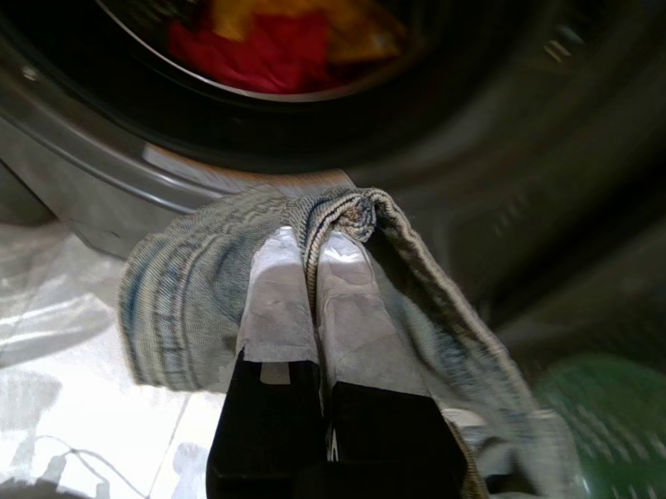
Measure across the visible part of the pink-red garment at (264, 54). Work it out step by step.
Actual size ≈ 16.7 cm
Endpoints: (182, 60), (326, 50)
Size in pixels = √((326 − 182)² + (60 − 50)²) = 144 px
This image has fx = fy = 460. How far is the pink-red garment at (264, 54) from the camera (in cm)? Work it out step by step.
Depth = focal length × actual size / size in pixels = 460 × 16.7 / 144 = 53.3 cm
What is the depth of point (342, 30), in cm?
54.0
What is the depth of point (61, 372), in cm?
75.0
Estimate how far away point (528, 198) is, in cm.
35.2
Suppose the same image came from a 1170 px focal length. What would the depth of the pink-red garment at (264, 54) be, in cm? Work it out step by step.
Depth = focal length × actual size / size in pixels = 1170 × 16.7 / 144 = 135.7 cm
